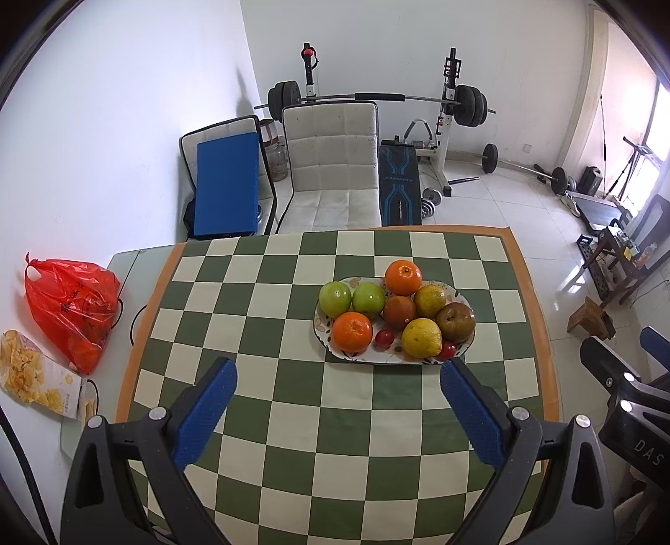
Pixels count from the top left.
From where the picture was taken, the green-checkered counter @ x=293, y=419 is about 35.5 centimetres away.
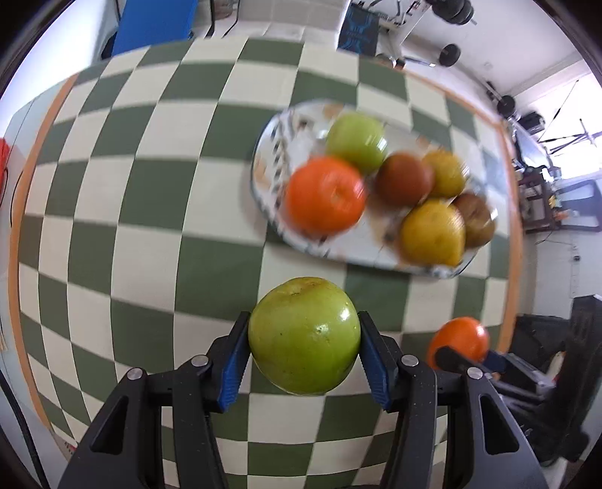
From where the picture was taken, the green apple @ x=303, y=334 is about 8.5 centimetres away.
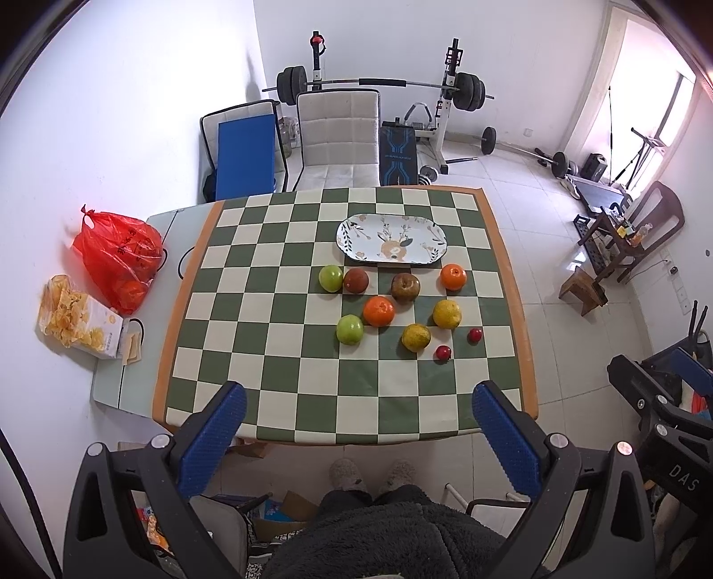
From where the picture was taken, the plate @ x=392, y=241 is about 66.9 centimetres away.
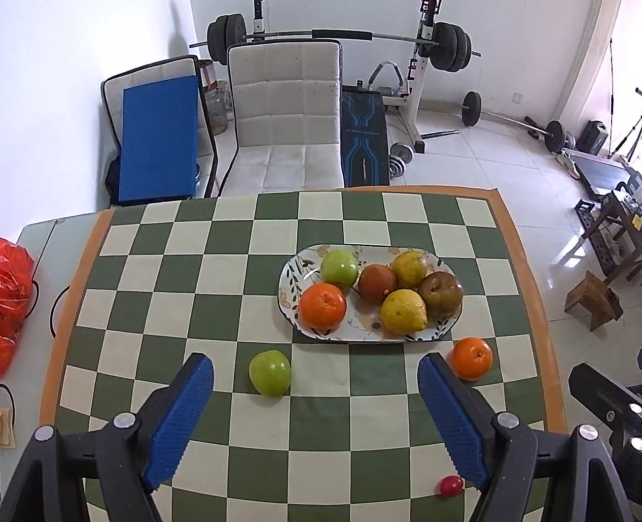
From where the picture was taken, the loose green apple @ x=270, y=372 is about 35.4 centimetres away.
